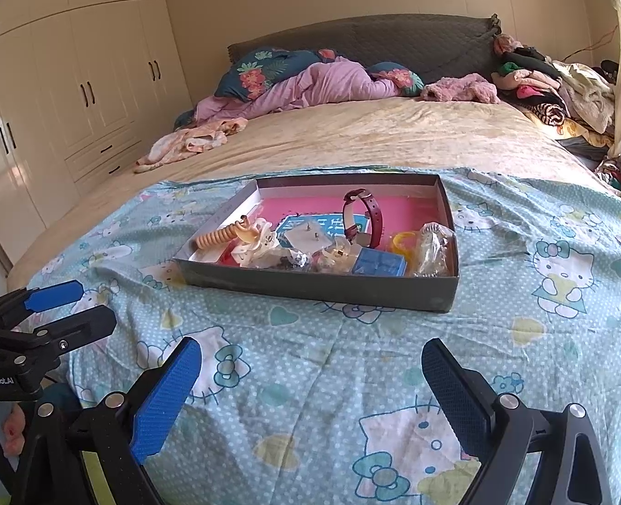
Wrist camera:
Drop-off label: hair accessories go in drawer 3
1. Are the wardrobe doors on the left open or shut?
The wardrobe doors are shut.
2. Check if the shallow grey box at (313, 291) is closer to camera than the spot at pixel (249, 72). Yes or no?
Yes
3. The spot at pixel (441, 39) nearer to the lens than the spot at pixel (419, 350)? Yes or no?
No
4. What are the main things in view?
A bed, a shallow box of small items, a patterned blue sheet, piled clothes, wardrobes and gripper jaws.
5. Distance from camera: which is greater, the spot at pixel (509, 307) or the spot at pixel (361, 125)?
The spot at pixel (361, 125)
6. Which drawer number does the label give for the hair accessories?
The label gives drawer 3.
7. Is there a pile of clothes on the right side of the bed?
Yes, there is a pile of clothes on the right side of the bed.
